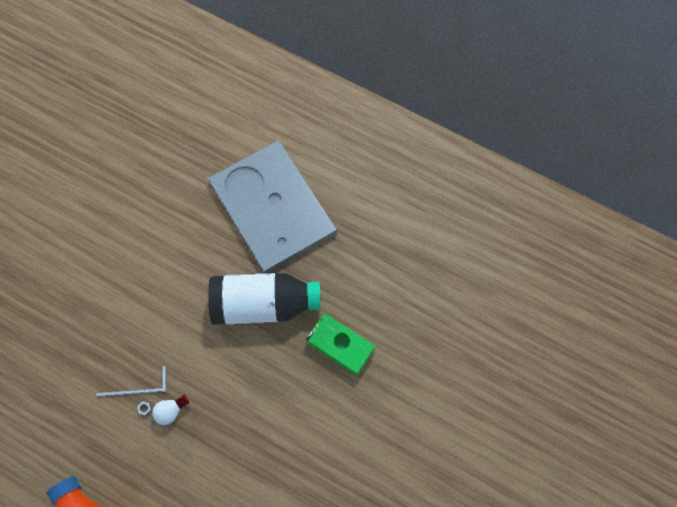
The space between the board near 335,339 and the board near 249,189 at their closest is 7.6 cm.
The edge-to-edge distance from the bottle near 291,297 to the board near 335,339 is 0.5 cm.
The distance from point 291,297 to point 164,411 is 17.5 cm.
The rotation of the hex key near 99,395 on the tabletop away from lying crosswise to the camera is 4 degrees.
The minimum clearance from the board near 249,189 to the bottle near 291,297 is 1.0 cm.
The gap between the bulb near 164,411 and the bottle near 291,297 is 7.8 cm.
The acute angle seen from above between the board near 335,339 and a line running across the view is 34 degrees.
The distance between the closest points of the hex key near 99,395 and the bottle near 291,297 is 6.8 cm.
